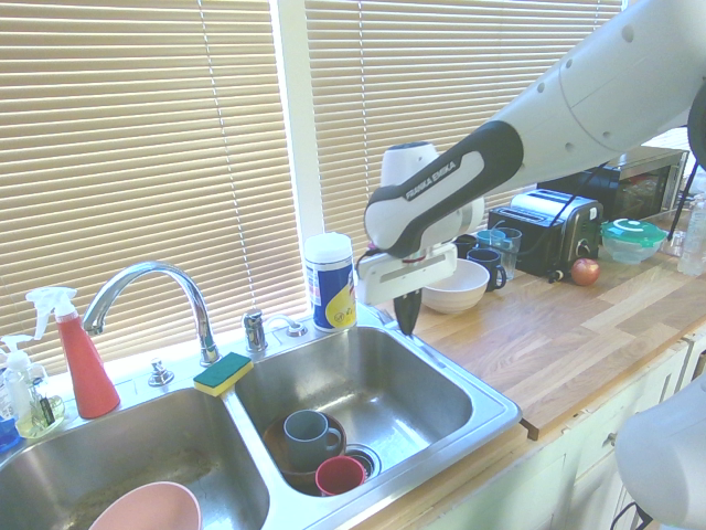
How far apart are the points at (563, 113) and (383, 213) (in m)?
0.24
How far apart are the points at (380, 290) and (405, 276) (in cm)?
5.4
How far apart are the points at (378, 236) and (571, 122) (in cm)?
26.9
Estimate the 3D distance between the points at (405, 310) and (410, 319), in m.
0.03
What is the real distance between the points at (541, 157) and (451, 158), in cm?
9.4
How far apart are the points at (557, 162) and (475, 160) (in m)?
0.08
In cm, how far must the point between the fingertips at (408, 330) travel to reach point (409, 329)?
1.6
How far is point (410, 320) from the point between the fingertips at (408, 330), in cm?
3.1
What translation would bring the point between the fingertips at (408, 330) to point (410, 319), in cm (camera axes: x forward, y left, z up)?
-2.3, -0.1, 2.4
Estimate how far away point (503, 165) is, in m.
0.45
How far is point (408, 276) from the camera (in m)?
0.76
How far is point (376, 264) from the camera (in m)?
0.71
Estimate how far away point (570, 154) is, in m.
0.43
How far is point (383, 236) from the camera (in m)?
0.59
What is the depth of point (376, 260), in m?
0.72
